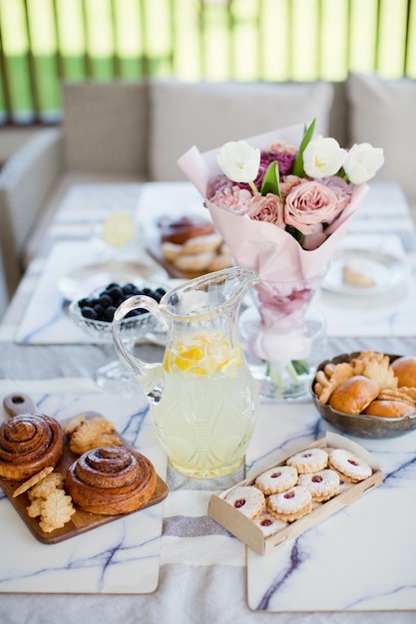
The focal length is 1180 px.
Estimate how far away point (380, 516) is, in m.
1.489
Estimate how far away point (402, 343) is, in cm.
189.0
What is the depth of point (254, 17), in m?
3.623
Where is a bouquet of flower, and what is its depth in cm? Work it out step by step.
Location: (283, 216)
Opposite edges: (277, 358), (285, 129)
Size in the image = sqrt((285 - 277)^2 + (358 - 129)^2) = 229 px
True size: about 31.6 cm
Distance = focal length * true size / size in the image = 1180 * 31.6 / 229 = 162.8 cm
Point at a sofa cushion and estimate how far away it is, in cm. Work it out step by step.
Location: (225, 115)
Opposite edges: (152, 131), (331, 93)
Size in the image = sqrt((331 - 152)^2 + (131 - 93)^2) = 183 px
True size: about 46.9 cm
Distance = focal length * true size / size in the image = 1180 * 46.9 / 183 = 302.4 cm
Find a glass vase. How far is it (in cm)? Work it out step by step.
Location: (283, 338)
Opposite edges: (282, 401), (284, 281)
Size in the image = sqrt((284 - 282)^2 + (401 - 281)^2) = 120 px
True size: about 17.5 cm
Distance = focal length * true size / size in the image = 1180 * 17.5 / 120 = 172.1 cm
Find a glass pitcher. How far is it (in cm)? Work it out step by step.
Location: (199, 373)
Opposite edges: (193, 281), (205, 476)
Size in the image = sqrt((205 - 193)^2 + (476 - 281)^2) = 195 px
True size: about 25.3 cm
Distance = focal length * true size / size in the image = 1180 * 25.3 / 195 = 153.1 cm
